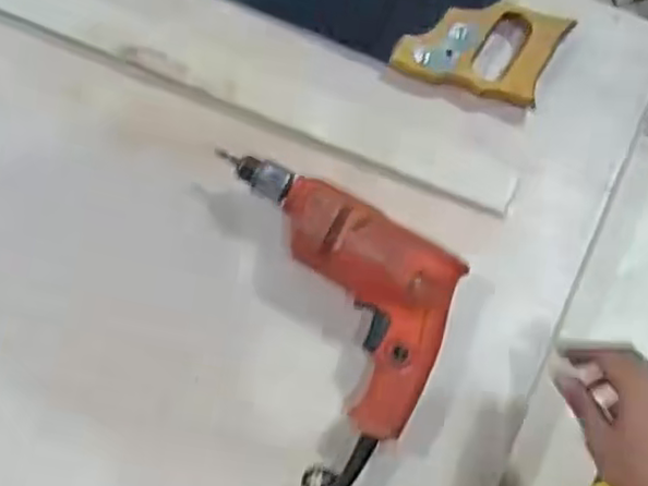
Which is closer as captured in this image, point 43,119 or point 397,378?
point 397,378

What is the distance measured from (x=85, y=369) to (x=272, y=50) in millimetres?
330

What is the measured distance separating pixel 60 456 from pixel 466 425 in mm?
350

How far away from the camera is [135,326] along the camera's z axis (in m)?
0.652

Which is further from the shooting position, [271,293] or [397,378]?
[271,293]

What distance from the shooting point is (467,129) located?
0.673 m

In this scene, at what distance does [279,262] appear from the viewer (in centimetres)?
66.9

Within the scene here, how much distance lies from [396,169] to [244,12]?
0.201 meters

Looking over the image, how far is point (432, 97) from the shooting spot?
2.218 ft

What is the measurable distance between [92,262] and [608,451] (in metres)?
0.454

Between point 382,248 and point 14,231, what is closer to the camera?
point 382,248

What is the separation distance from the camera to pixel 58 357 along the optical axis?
0.639m

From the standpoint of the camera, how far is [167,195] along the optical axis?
2.189ft

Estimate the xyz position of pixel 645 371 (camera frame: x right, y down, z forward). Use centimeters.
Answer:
(23.0, 9.2, 50.9)

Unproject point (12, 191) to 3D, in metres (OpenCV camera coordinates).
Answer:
(-0.279, -0.046, 0.669)

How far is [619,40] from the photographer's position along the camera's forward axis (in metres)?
0.672

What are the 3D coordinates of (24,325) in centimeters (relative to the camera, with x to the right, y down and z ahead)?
(-26.1, 7.2, 64.4)

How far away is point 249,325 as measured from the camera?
0.663m

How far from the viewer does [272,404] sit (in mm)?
647

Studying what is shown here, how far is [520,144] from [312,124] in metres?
0.193

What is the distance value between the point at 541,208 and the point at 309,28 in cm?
27.0
